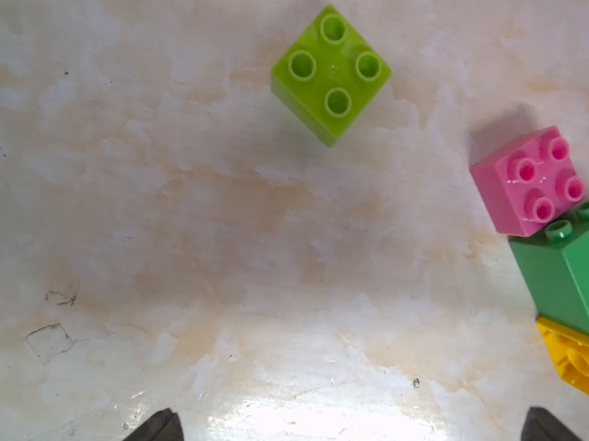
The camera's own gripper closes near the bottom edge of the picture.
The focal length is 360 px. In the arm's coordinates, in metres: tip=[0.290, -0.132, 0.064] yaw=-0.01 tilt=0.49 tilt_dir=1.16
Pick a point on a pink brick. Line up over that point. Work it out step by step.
Pink brick: at (528, 182)
Where the gripper would land: (319, 357)
Gap right in the image ≈ 0.077 m
Gap up in the image ≈ 0.066 m
Image right, in the arm's axes = (cos(yaw), sin(yaw)) = (cos(-0.01), sin(-0.01)) = (1.000, -0.010)
Image up, in the arm's axes = (-sin(yaw), cos(yaw)) = (0.010, 1.000)
Move = gap right * image right + gap up * image up = 0.077 * (1.000, -0.010) + 0.066 * (0.010, 1.000) = (0.078, 0.065) m
New position = tip + move = (0.290, -0.132) + (0.078, 0.065) = (0.368, -0.067) m
Distance to move = sqrt(0.078^2 + 0.065^2) = 0.102 m
Lined up already (within 0.02 m)? 0.102 >= 0.02, so no
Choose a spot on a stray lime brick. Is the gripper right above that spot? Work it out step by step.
Stray lime brick: at (329, 75)
Where the gripper would land: (319, 357)
Gap right in the image ≈ 0.001 m
Gap up in the image ≈ 0.100 m
Image right, in the arm's axes = (cos(yaw), sin(yaw)) = (cos(-0.01), sin(-0.01)) = (1.000, -0.010)
Image up, in the arm's axes = (-sin(yaw), cos(yaw)) = (0.010, 1.000)
Move = gap right * image right + gap up * image up = 0.001 * (1.000, -0.010) + 0.100 * (0.010, 1.000) = (0.002, 0.100) m
New position = tip + move = (0.290, -0.132) + (0.002, 0.100) = (0.292, -0.032) m
Distance to move = sqrt(0.002^2 + 0.100^2) = 0.100 m
Lined up (within 0.02 m)? 0.100 >= 0.02, so no
